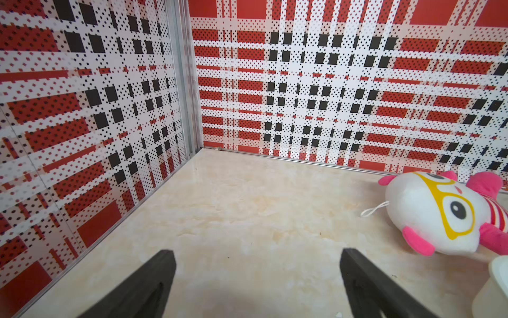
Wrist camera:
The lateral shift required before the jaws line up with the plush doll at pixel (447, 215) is 256 millimeters right.
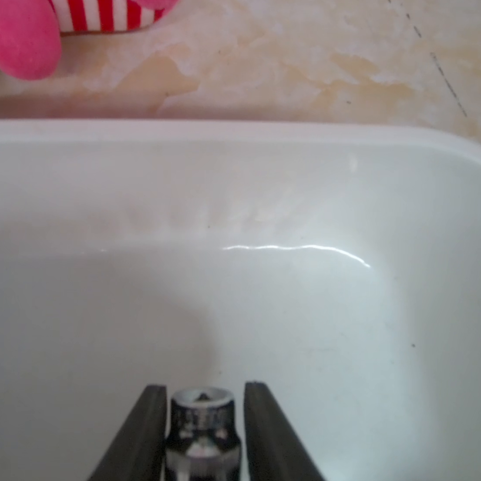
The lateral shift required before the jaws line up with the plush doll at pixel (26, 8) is 63 millimeters left.
